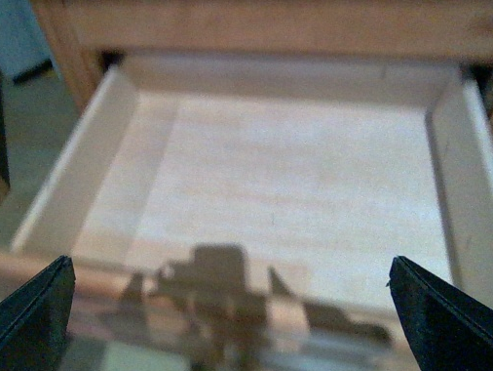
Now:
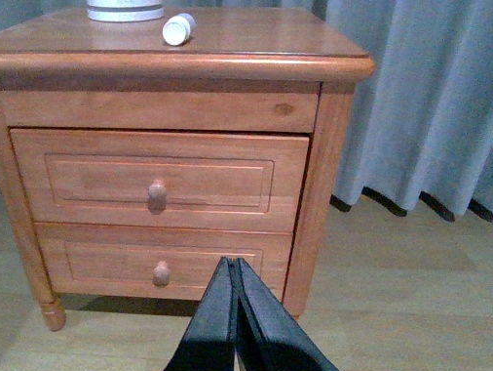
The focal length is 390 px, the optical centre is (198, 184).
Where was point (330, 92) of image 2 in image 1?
out of view
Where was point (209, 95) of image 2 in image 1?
[367, 5]
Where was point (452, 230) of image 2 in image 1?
out of view
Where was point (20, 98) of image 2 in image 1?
[94, 12]
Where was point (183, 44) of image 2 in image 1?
out of view
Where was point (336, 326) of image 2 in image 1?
hidden
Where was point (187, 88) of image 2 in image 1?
out of view
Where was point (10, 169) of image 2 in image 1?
[90, 97]
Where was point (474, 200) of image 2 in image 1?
out of view
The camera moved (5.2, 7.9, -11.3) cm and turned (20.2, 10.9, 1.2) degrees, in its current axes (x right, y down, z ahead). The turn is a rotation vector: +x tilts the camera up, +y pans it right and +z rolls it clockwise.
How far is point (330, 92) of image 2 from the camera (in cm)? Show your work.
Match in image 1: out of view, so can't triangulate
Depth by eye ≈ 43.9 cm
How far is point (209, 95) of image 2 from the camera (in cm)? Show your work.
Match in image 1: (367, 5)
Lens distortion: small
Corrected for the turn = (367, 5) rotated by (-20.2, -10.9, -1.2) degrees = (272, 157)
Parallax in x = 272 − 209 = 63 px
Pixels from centre = 272 − 198 = 74 px
Depth = (focal length × move right − pixels from centre × move ahead) / parallax = (390 × 5.2 − 74 × (-11.3)) / 63 = (2028 − (-836.2)) / 63 = 2864.2 / 63 = 45.5 cm
